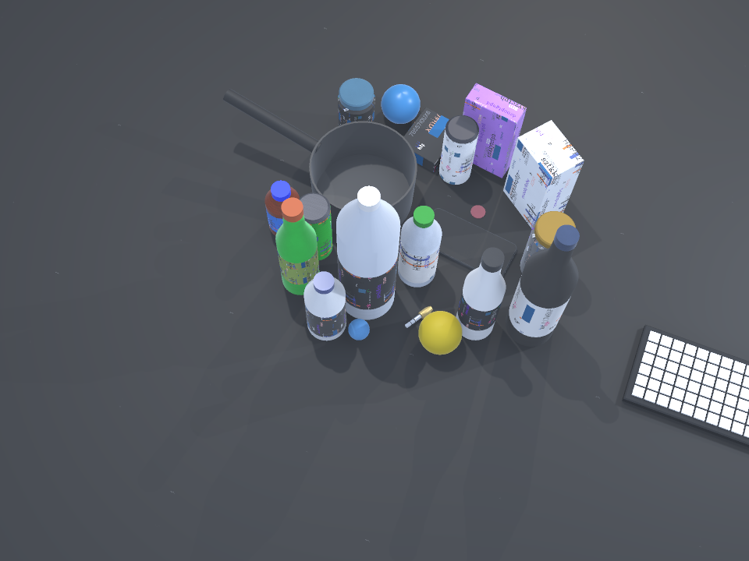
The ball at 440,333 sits 142cm from the camera.
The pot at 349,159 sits 162cm from the camera.
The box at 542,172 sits 144cm from the camera.
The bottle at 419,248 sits 141cm from the camera.
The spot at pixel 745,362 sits 147cm from the camera.
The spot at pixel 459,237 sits 156cm from the camera.
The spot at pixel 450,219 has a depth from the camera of 157cm.
